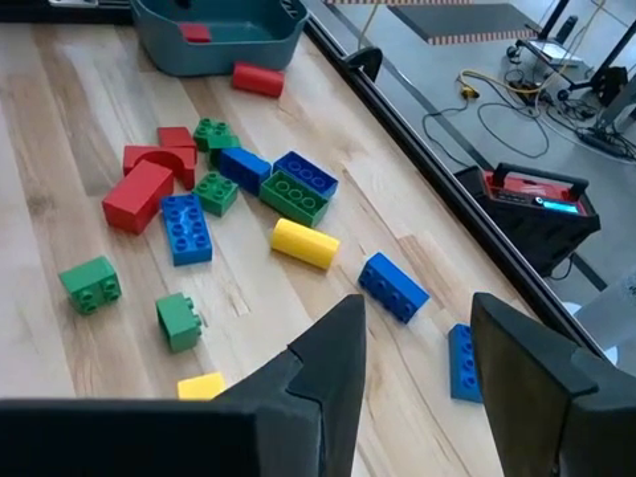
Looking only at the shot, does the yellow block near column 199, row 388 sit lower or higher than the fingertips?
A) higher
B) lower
B
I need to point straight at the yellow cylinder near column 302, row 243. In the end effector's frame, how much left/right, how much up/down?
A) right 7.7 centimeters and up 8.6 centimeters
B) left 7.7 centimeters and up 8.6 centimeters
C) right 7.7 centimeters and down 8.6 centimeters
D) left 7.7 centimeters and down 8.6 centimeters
D
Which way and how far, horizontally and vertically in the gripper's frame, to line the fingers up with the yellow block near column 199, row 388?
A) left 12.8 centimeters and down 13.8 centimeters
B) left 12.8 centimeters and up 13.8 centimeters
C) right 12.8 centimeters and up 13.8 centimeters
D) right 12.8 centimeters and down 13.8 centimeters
A
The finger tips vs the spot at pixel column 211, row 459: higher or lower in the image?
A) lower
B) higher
B
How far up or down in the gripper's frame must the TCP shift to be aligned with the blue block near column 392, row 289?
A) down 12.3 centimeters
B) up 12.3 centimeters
A
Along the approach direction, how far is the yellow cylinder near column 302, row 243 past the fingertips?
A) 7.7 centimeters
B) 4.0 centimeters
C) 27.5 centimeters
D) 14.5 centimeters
C
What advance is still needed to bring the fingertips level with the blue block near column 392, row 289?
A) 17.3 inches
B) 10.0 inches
B
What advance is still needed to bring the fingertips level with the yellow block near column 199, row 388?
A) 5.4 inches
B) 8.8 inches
A
